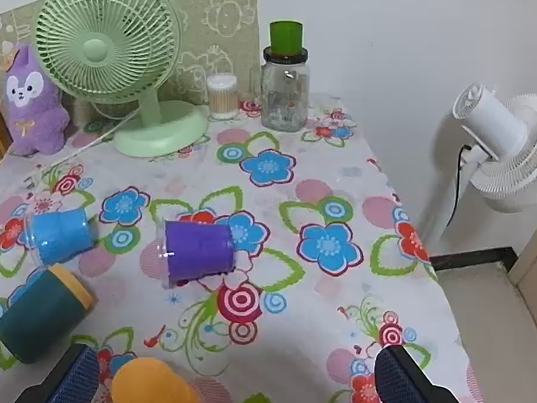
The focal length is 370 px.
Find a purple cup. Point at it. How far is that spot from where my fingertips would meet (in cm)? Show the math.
Where the fingertips would meet: at (239, 348), depth ≈ 12.9 cm
Purple cup: at (197, 250), depth ≈ 38.8 cm
Ahead = object depth - fingertip depth = 38.8 - 12.9 = 25.9 cm
Right of the fingertips ≈ -4.2 cm
Down from the fingertips ≈ -3.4 cm
Straight-line distance = √(ahead² + right² + down²) = √(25.9² + (-4.2)² + (-3.4)²) = 26.5 cm
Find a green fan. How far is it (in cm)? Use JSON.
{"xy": [106, 31], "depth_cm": 39.5}
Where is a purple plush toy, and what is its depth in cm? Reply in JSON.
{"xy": [36, 122], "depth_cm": 59.7}
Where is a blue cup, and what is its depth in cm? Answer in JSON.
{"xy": [60, 237], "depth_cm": 42.4}
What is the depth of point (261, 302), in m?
0.404
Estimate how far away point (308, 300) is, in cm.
40.2
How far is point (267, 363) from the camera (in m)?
0.357
